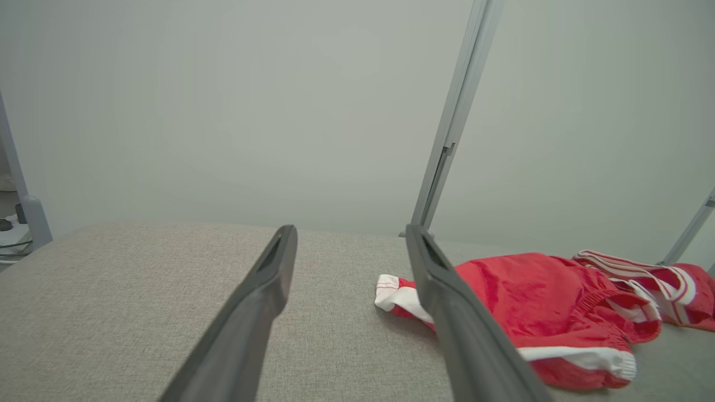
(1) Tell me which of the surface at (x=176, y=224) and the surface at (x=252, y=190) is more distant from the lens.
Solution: the surface at (x=252, y=190)
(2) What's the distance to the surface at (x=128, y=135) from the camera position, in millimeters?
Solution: about 585 mm
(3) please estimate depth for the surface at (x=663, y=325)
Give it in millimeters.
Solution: about 356 mm
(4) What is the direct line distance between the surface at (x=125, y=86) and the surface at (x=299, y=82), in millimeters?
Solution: about 360 mm
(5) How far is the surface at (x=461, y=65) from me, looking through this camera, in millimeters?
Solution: about 635 mm
